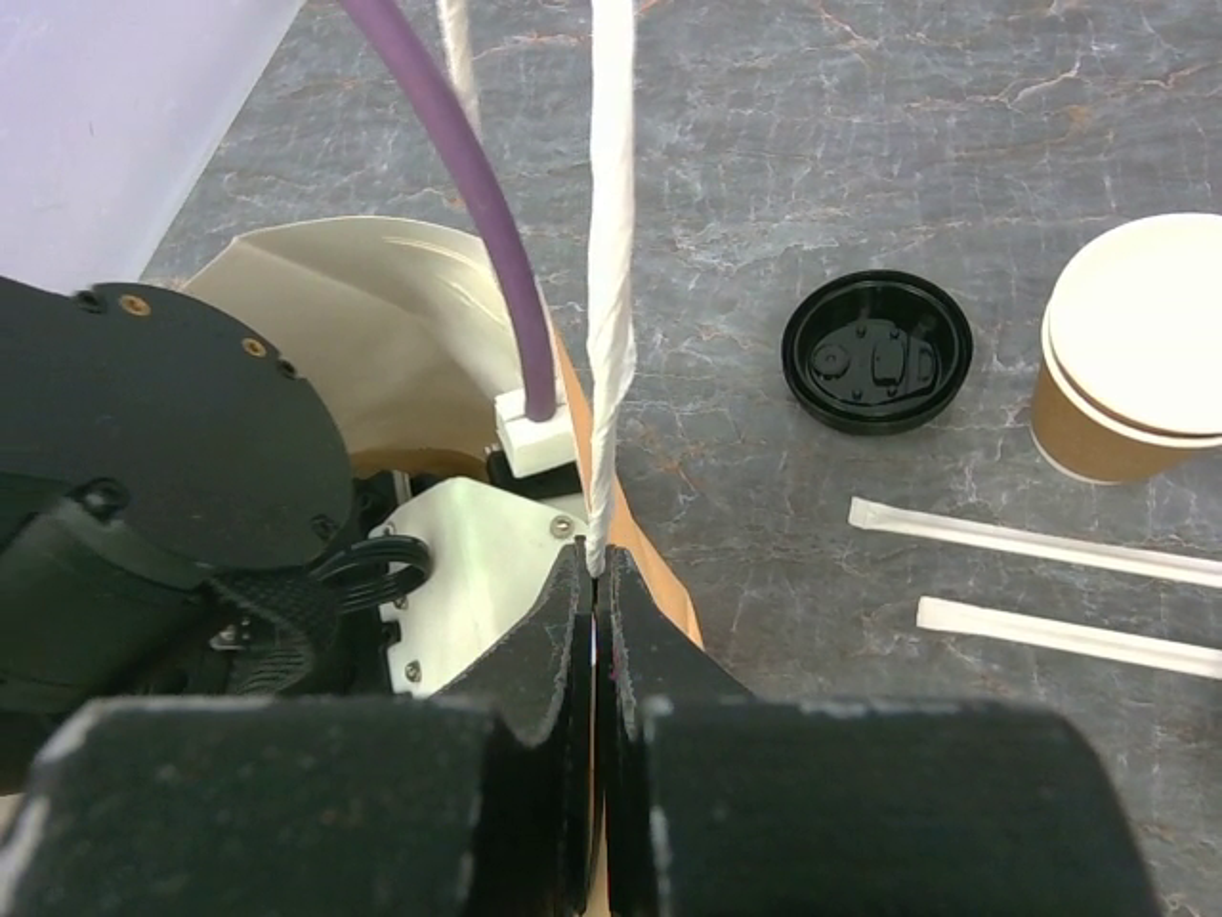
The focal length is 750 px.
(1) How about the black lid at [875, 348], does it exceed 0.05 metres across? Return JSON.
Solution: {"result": true}
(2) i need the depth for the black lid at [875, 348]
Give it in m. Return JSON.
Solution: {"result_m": 0.390}
